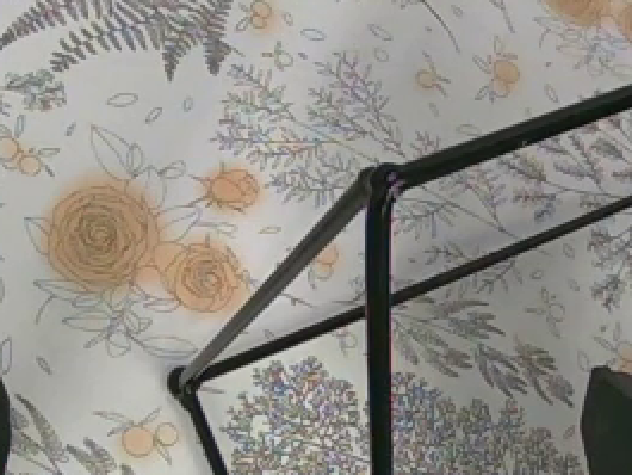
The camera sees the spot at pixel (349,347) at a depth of 406 mm.
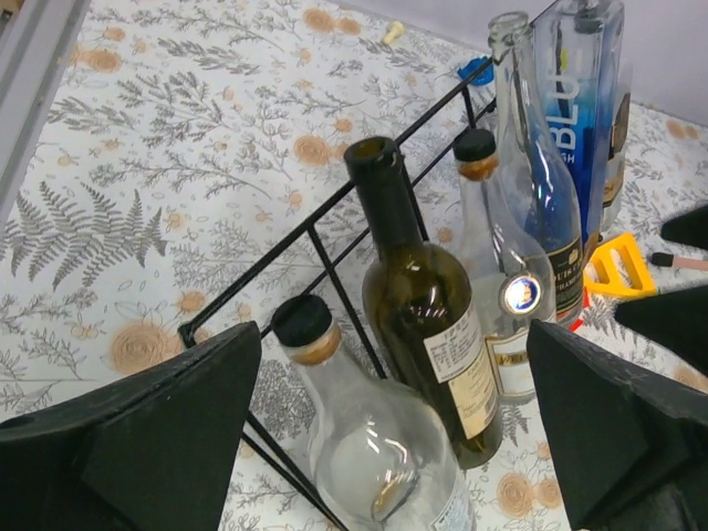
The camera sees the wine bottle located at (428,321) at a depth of 293 mm.
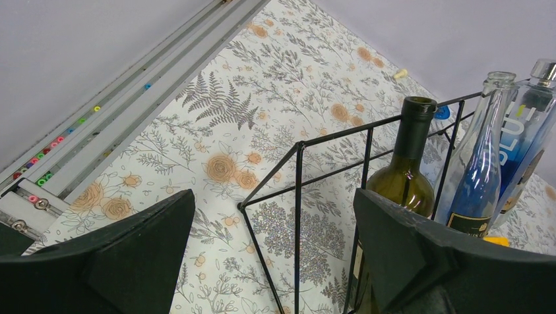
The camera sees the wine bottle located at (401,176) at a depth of 292 mm.
